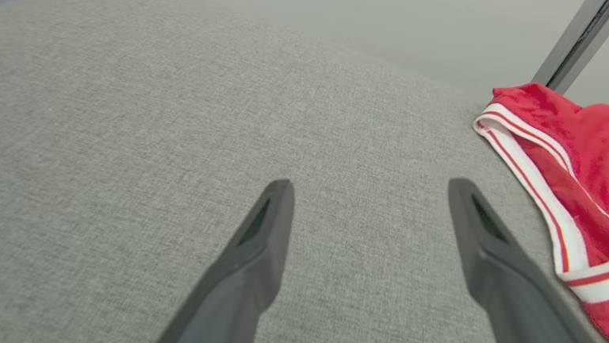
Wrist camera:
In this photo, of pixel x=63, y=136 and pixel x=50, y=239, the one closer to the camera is pixel x=50, y=239.
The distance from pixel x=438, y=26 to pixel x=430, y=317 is 57 cm.
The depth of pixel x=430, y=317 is 16 cm.
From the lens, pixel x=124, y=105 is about 23 cm away.
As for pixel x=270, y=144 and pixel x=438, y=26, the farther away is pixel x=438, y=26.
